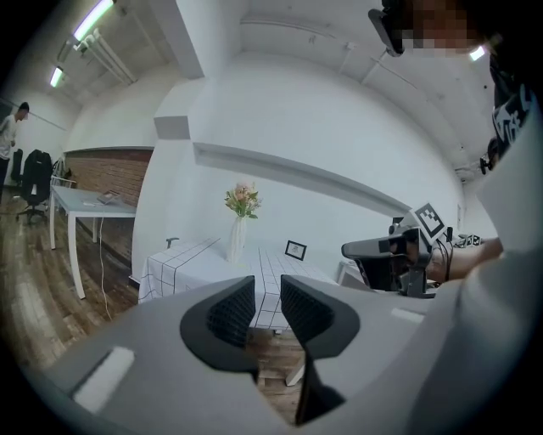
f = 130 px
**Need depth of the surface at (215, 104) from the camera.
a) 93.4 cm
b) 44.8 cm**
a

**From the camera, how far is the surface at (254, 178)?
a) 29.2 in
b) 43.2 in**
b

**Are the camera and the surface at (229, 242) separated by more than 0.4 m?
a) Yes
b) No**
a

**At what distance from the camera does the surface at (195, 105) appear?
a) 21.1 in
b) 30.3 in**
b

